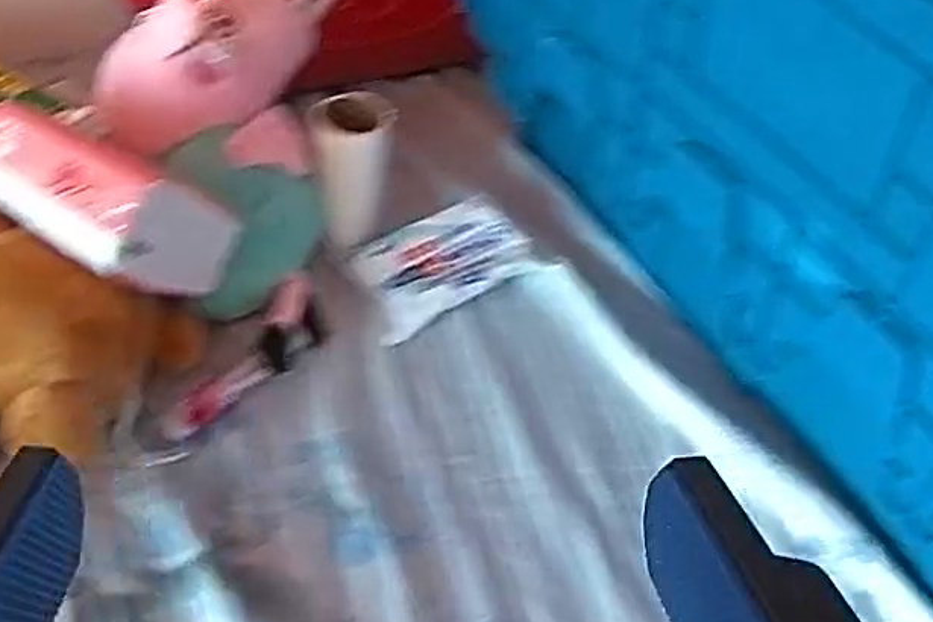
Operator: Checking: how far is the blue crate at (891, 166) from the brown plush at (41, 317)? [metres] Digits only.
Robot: 0.362
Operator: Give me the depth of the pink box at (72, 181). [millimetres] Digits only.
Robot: 417
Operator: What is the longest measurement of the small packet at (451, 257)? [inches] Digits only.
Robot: 3.7
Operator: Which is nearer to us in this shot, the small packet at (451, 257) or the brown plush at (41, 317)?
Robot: brown plush
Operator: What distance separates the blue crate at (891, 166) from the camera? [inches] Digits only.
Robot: 12.4
